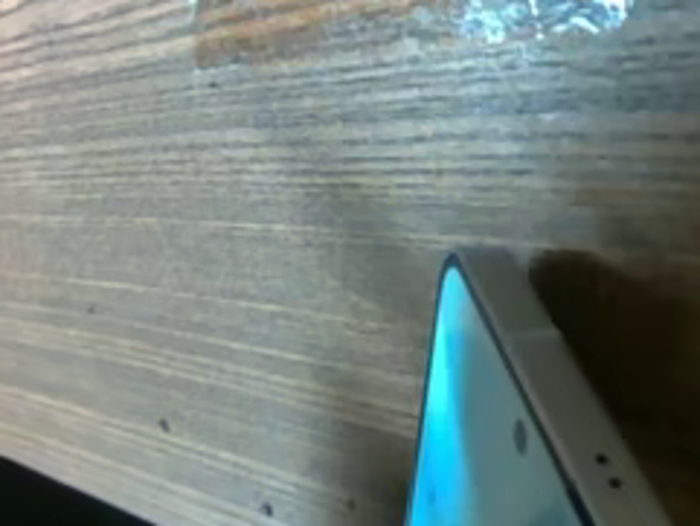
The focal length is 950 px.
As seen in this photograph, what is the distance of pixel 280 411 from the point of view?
0.587 ft

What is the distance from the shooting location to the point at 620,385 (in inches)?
4.56

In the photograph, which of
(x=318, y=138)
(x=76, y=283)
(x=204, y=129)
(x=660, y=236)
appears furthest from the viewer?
(x=76, y=283)

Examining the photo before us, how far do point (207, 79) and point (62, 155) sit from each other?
6.4 centimetres

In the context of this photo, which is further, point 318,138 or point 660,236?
point 318,138

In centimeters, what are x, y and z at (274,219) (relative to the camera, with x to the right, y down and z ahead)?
(-1.2, -0.7, 16.5)

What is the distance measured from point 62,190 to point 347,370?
0.097m

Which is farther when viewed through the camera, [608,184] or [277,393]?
[277,393]

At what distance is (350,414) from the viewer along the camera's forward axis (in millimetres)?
162

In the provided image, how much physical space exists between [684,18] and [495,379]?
44 millimetres

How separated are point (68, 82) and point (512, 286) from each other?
0.134 metres

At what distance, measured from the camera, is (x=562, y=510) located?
82mm

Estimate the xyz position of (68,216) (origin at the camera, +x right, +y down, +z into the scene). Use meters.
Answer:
(-0.062, -0.010, 0.226)

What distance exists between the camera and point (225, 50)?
164 mm

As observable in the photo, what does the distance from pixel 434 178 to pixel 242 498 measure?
95 mm

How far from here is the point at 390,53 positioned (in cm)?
13.3

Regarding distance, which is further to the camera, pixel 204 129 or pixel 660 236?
pixel 204 129

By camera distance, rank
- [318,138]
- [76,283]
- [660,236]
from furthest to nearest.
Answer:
[76,283], [318,138], [660,236]

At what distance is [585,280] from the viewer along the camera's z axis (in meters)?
0.116

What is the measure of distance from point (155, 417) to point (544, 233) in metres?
0.126

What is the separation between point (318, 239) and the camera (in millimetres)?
157

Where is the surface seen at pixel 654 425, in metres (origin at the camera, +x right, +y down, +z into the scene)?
(0.038, 0.020, 0.113)

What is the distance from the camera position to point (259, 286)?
6.84 inches
